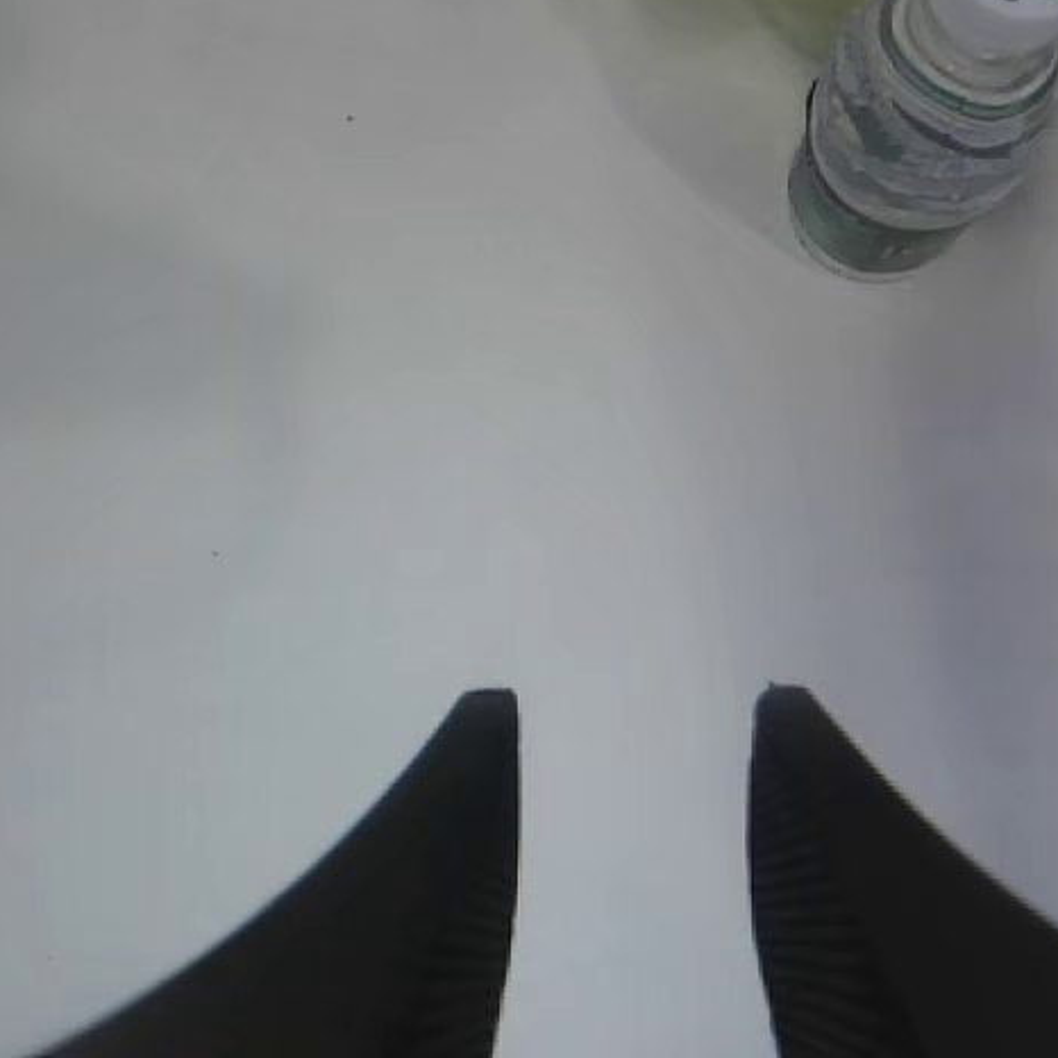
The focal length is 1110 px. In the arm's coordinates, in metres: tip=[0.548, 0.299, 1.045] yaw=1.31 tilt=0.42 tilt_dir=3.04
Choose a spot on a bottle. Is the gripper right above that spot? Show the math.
Bottle: pixel (936, 103)
Spot straight below the gripper: (675, 613)
Gap right in the image ≈ 0.059 m
Gap up in the image ≈ 0.125 m
Image right, in the arm's axes = (cos(yaw), sin(yaw)) = (cos(1.31), sin(1.31)) = (0.258, 0.966)
Image up, in the arm's axes = (-sin(yaw), cos(yaw)) = (-0.966, 0.258)
Move = gap right * image right + gap up * image up = 0.059 * (0.258, 0.966) + 0.125 * (-0.966, 0.258) = (-0.106, 0.089) m
Target = tip + move = (0.548, 0.299) + (-0.106, 0.089) = (0.442, 0.388) m
Distance to move = sqrt((-0.106)^2 + 0.089^2) = 0.138 m
Lined up (within 0.02 m)? 0.138 >= 0.02, so no
